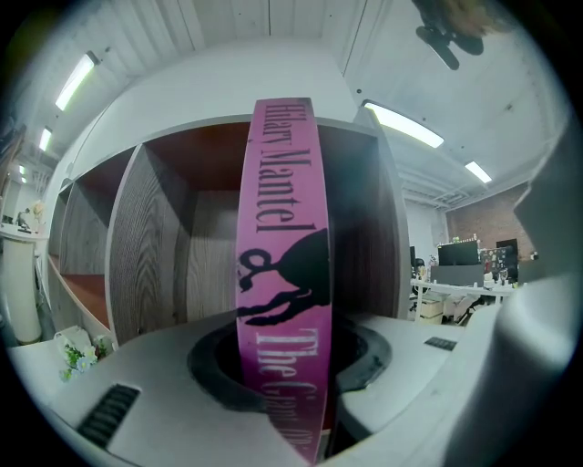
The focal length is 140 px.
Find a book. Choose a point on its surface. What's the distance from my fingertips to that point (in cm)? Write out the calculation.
Where the fingertips would meet: at (301, 295), depth ≈ 11.0 cm
Book: at (282, 209), depth ≈ 7.1 cm
Ahead = object depth − fingertip depth = 7.1 − 11.0 = -3.9 cm
Right of the fingertips ≈ -1.3 cm
Down from the fingertips ≈ -6.5 cm
Distance = √(ahead² + right² + down²) = √((-3.9)² + (-1.3)² + (-6.5)²) = 7.7 cm
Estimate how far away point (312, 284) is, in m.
0.062
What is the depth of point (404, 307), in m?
0.076
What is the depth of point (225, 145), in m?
0.122
